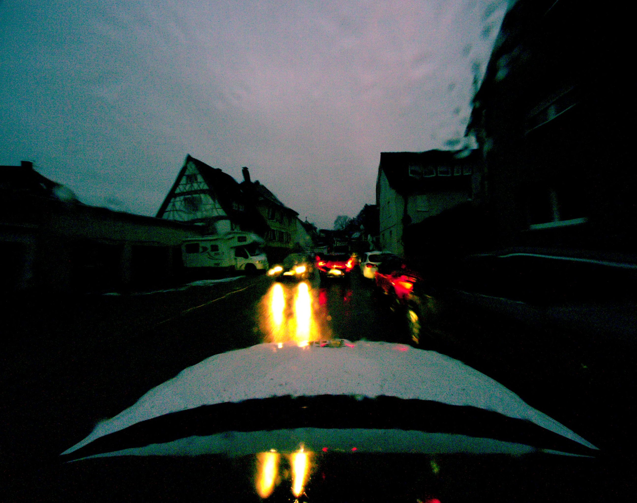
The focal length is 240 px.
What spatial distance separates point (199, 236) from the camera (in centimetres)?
1655

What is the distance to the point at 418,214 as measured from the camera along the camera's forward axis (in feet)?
64.9

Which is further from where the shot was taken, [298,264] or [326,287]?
[298,264]

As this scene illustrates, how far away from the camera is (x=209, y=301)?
24.8 ft

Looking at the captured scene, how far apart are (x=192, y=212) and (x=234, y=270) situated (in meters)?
10.7

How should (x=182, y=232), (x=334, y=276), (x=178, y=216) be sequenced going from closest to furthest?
(x=334, y=276) < (x=182, y=232) < (x=178, y=216)

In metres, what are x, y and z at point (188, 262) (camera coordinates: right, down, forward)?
(-9.41, 0.83, 16.65)

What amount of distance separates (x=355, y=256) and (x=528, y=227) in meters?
15.2

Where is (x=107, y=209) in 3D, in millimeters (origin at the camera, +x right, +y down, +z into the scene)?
(-10983, -2021, 12158)

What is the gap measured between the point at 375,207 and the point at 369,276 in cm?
1876

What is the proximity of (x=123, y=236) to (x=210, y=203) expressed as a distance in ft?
33.7

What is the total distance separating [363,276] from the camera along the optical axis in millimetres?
11011

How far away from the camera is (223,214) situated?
22.4 meters

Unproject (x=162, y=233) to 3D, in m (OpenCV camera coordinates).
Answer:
(-10.64, -1.05, 15.79)

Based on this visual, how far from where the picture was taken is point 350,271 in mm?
11725

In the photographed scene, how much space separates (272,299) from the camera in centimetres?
748

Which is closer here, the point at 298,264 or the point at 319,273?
the point at 319,273

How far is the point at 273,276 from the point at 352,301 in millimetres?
8614

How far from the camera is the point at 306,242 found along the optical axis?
185 ft

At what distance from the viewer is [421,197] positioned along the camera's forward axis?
19.8m

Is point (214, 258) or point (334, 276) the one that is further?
point (214, 258)

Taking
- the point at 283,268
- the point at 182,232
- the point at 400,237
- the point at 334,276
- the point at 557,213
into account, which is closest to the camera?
the point at 557,213

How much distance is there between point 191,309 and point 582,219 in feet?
32.6
